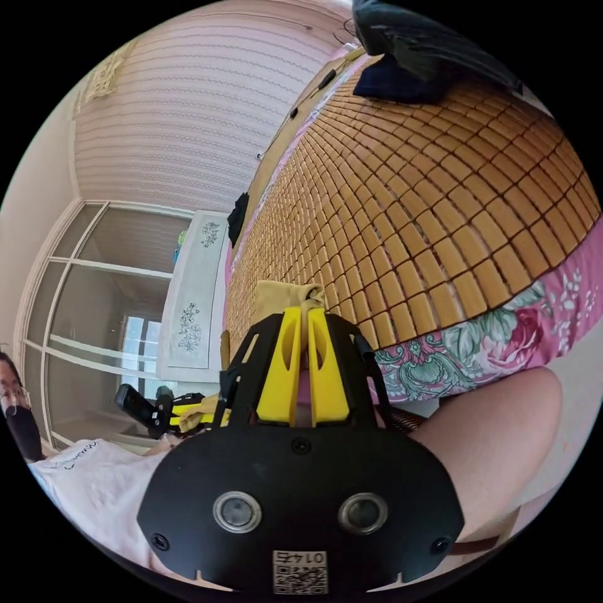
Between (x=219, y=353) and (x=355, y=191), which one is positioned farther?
(x=219, y=353)

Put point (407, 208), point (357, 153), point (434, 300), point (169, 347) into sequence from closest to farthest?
point (434, 300) → point (407, 208) → point (357, 153) → point (169, 347)

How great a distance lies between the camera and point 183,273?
1.37 m

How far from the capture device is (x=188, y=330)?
1.24 meters

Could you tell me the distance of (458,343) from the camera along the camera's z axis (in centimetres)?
11.8

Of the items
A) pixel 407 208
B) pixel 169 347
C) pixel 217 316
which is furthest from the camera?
pixel 217 316

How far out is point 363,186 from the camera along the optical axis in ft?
0.75

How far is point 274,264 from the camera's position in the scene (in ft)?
1.73

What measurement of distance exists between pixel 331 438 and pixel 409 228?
207mm

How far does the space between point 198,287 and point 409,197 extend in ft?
5.33

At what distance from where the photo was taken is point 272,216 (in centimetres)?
62.1

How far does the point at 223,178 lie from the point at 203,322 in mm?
1503

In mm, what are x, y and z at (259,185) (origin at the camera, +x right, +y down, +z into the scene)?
(-308, -855, 1058)

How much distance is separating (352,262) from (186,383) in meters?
1.53

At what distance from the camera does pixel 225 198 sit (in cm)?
168.7

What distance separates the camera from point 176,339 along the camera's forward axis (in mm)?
1167

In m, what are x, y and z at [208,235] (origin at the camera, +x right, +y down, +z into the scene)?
(-1.014, -0.750, 1.637)

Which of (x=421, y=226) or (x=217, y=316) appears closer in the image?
(x=421, y=226)

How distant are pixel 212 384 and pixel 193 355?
28.5cm

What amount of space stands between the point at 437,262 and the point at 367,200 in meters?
0.14

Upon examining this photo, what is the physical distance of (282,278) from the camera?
1.476 feet

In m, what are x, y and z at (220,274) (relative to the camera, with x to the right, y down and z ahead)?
(-0.787, -0.303, 1.547)
